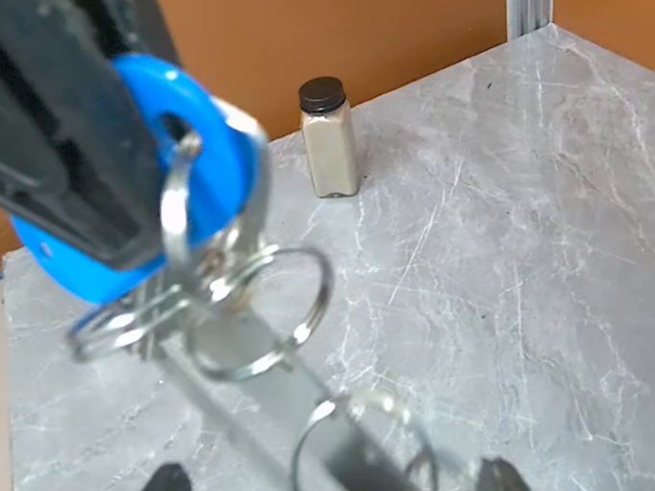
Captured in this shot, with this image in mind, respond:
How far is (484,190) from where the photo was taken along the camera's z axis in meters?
0.609

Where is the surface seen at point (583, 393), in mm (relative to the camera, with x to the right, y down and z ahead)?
(170, 87, 453)

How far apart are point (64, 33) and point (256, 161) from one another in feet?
0.077

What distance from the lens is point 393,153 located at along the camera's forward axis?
674mm

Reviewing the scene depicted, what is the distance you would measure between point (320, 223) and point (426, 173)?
0.386 ft

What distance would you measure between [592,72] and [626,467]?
1.481 feet

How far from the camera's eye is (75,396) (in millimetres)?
524

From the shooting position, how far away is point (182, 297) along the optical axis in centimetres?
8.3

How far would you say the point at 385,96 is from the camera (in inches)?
29.73

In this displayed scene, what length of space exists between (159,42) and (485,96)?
69.0 centimetres

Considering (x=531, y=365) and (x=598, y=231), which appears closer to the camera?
(x=531, y=365)

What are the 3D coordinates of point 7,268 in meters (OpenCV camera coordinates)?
(-0.312, 0.015, 0.647)

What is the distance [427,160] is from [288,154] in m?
0.154

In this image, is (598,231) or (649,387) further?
(598,231)

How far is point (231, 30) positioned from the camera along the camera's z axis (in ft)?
2.192

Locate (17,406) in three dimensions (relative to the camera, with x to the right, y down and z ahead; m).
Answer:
(-0.238, 0.110, 0.528)

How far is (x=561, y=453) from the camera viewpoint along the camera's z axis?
16.90 inches

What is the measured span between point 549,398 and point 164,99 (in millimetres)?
435

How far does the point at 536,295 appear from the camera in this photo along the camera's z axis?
51.6 centimetres

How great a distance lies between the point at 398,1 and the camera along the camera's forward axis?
0.735 m
